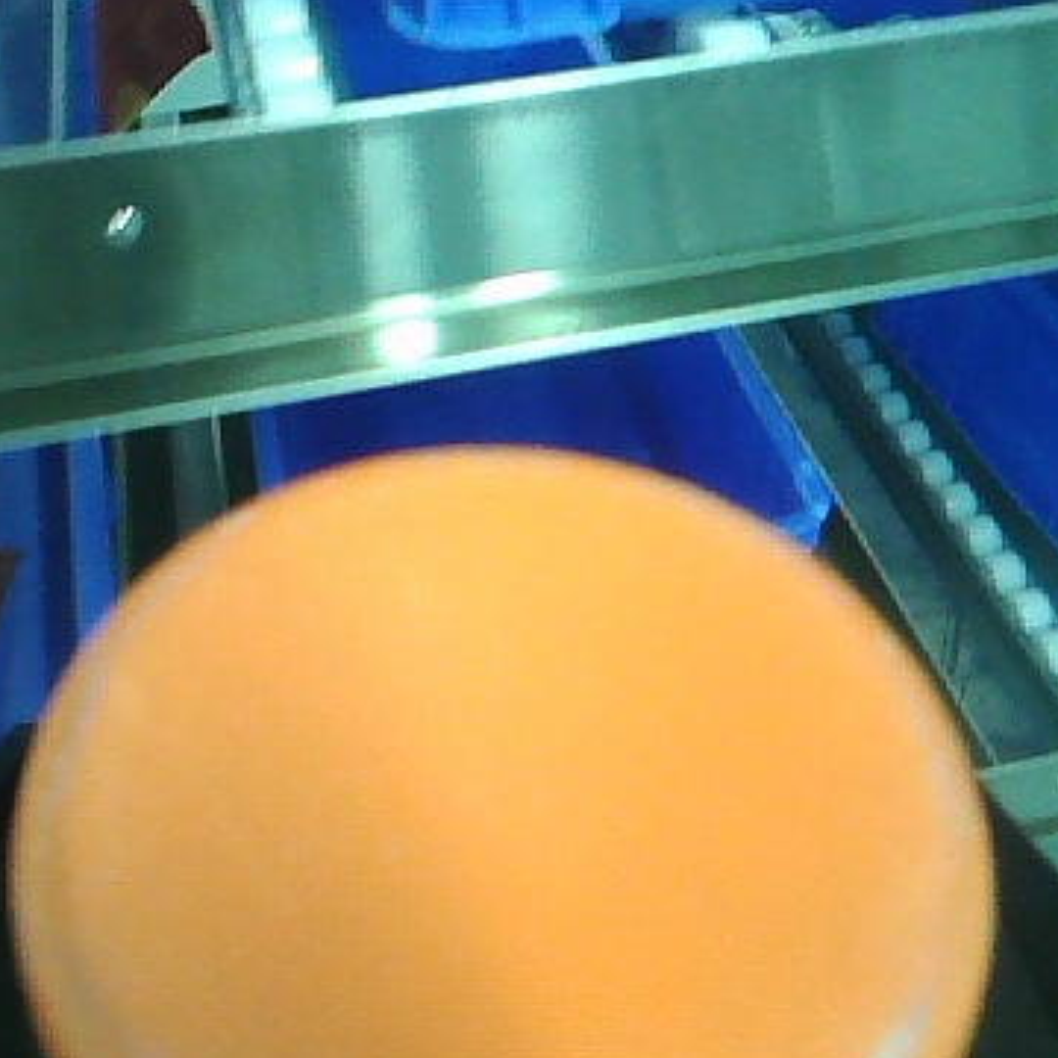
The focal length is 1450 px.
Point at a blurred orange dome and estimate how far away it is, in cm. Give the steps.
Position in the image: (504, 818)
Edges: (16, 808), (983, 808)
Apparent size = 983 - 16 = 967 px
Real size ≈ 5.6 cm
Depth = focal length · real size / apparent size = 1450 · 5.6 / 967 = 8.4 cm
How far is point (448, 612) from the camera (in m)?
0.09
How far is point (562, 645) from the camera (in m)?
0.09
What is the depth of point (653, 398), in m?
1.15
